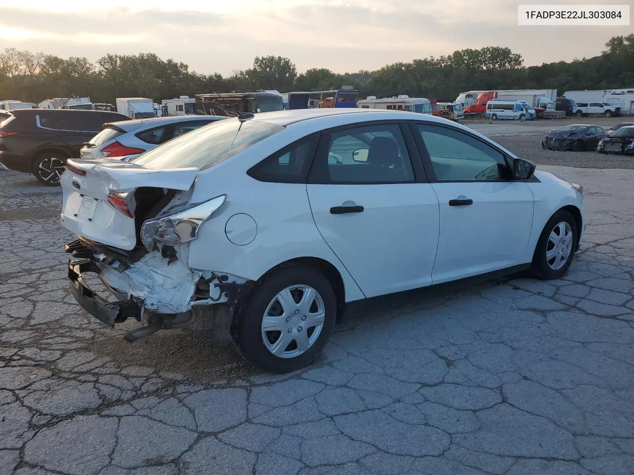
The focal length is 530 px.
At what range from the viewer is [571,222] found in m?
5.25

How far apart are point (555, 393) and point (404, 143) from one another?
6.59 ft

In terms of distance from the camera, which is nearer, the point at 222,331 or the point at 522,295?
the point at 222,331

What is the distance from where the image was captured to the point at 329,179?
3557 millimetres

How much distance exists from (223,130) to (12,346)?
222cm

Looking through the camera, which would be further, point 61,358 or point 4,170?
point 4,170

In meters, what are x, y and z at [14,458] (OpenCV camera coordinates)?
(-1.49, 1.09, 2.61)

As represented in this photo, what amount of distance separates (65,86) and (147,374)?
7947 centimetres

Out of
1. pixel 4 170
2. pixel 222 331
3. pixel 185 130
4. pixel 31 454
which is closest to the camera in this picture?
pixel 31 454

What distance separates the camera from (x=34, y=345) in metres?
3.89

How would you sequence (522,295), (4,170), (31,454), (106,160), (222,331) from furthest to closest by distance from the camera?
(4,170), (522,295), (106,160), (222,331), (31,454)

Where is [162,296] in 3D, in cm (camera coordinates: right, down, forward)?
(-90, 34, 308)

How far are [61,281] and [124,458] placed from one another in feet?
10.4

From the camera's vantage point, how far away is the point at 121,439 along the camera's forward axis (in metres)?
2.77

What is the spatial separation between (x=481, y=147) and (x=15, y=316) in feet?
13.7

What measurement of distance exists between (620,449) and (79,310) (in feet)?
13.3

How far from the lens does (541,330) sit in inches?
163

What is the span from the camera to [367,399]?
3193mm

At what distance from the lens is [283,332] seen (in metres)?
3.37

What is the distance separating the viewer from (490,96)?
57.3m

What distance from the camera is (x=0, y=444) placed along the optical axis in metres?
2.73

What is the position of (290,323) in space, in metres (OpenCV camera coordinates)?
(-0.17, 0.55, 3.38)
